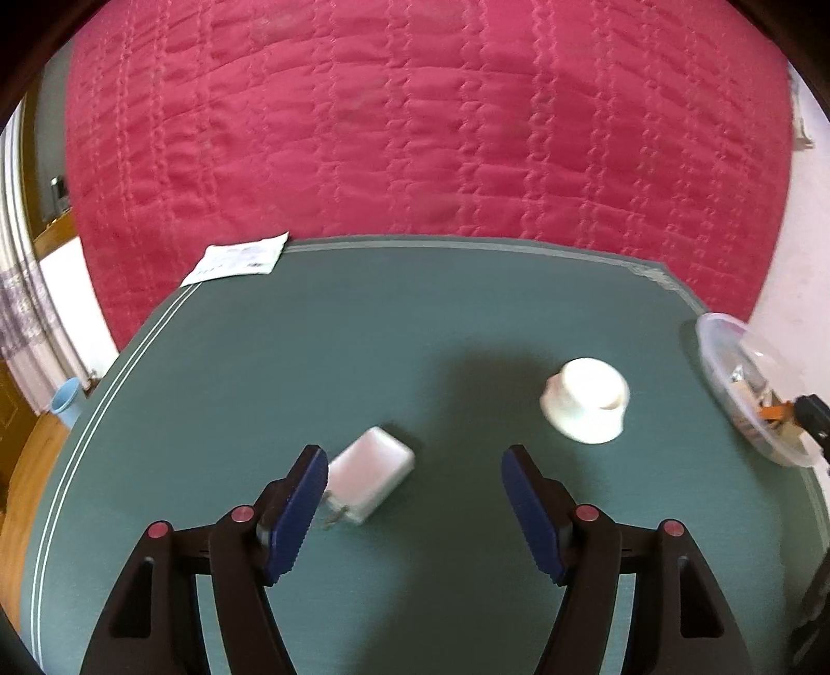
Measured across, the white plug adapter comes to 3 centimeters.
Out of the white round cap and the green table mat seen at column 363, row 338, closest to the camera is the white round cap.
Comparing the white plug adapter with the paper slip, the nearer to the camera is the white plug adapter.
